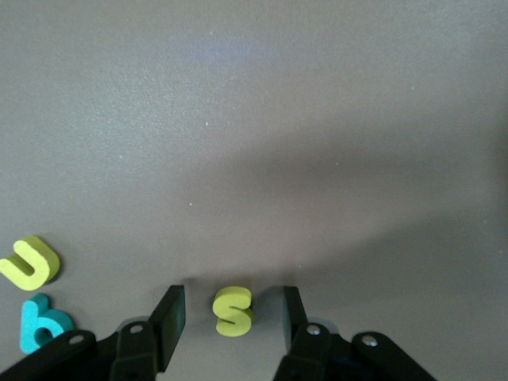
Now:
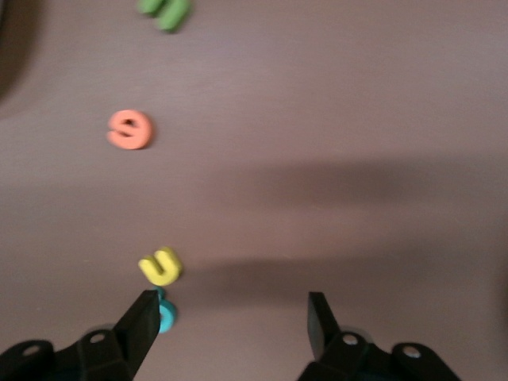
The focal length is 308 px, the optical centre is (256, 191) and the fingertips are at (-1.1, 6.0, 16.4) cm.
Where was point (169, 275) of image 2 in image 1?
[40, 274]
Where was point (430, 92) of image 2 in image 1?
out of view
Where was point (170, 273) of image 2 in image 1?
[41, 270]
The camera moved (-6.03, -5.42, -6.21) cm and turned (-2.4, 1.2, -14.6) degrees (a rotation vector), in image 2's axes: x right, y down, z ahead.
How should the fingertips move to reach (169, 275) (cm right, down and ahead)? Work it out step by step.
Match in image 1: (40, 274)
Lens distortion: small
With the camera's turn undone = (40, 274) rotated by (2.4, -1.2, 14.6) degrees = (19, 203)
Shift in x = 19 - 169 = -150 px
Pixels from centre = 19 - 256 = -237 px
Depth = (focal length × move right - pixels from centre × move ahead) / shift = (308 × (-6.03) - (-237) × (-6.21)) / (-150) = (-1857.24 - 1471.77) / (-150) = -3329.01 / (-150) = 22.2 cm
Right of the camera = (x - centre x) × depth / focal length = (169 - 256) × 22.2 / 308 = -6.3 cm
Down from the camera = (y - centre y) × depth / focal length = (275 - 191) × 22.2 / 308 = 6.1 cm
Offset = (right, down, depth) - fingertips = (-6.3, 6.1, 22.2) - (-1.1, 6.0, 16.4) = (-5.2, 0.1, 5.8) cm
Between the fingers? no
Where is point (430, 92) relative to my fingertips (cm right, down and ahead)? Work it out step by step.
Match in image 1: out of view, so can't triangulate
Depth ≈ 19.2 cm
Right of the camera ≈ 11.0 cm
Down from the camera ≈ -6.3 cm
Offset = (right, down, depth) - fingertips = (11.0, -6.3, 19.2) - (-1.1, 6.0, 16.4) = (12.1, -12.3, 2.8) cm
Between the fingers? no
